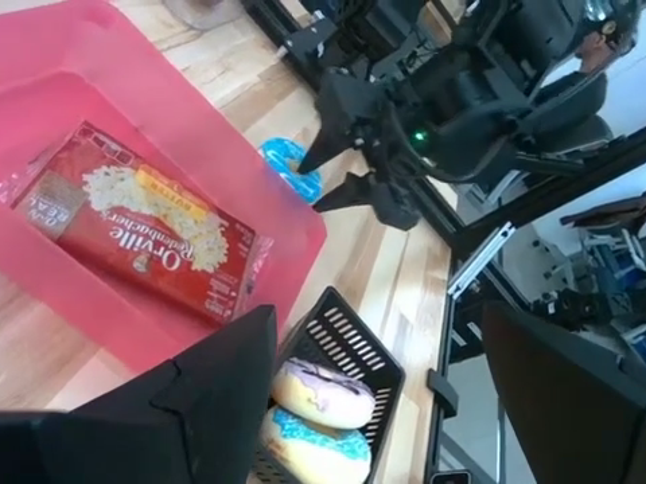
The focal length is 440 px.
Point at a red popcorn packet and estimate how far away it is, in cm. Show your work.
Pixel: (111, 209)
Opposite edges: (36, 160), (246, 295)
Span in the image = √((246 − 36)² + (295 − 160)²) = 250 px
Physical span ≈ 17.3 cm
Distance from the camera = focal length × physical span ÷ span in the image = 440 × 17.3 ÷ 250 = 30.4 cm
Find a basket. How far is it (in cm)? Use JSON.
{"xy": [333, 340], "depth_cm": 39.4}
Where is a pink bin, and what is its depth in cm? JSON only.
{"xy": [27, 71], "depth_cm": 31.1}
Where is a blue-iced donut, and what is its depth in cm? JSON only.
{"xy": [323, 455], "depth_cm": 28.2}
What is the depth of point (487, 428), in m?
2.303
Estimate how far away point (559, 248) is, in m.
4.222
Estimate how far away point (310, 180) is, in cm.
50.1
